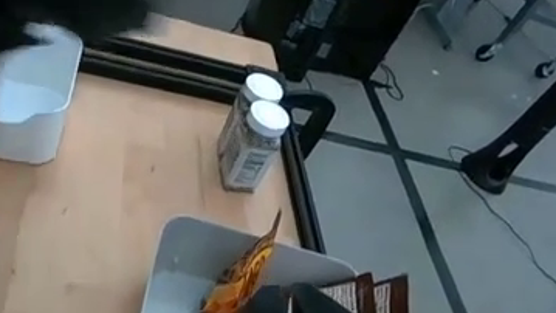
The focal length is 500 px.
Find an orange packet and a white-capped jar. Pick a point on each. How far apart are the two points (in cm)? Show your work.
Orange packet: at (236, 285), depth: about 43.3 cm
White-capped jar: at (253, 141), depth: about 53.7 cm
Offset in the image plane: about 14.1 cm
Depth offset = 53.7 - 43.3 = 10.4 cm
Distance = sqrt(offset in the image plane^2 + depth offset^2) = sqrt(14.1^2 + 10.4^2) = 17.5 cm
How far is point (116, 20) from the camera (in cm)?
26.3
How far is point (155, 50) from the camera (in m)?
0.68
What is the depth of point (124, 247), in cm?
49.8
